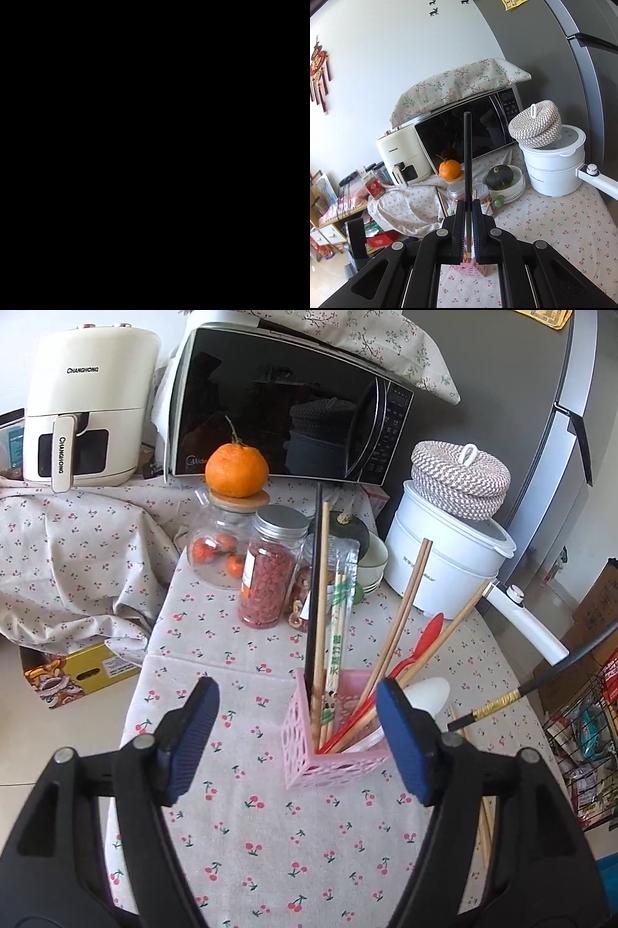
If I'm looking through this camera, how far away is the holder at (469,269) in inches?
roughly 10 inches
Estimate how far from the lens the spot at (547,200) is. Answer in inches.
roughly 16 inches
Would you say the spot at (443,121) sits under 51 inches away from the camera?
yes
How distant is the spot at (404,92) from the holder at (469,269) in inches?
roughly 24 inches
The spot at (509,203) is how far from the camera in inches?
roughly 19 inches
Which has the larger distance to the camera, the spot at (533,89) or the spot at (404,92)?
the spot at (533,89)
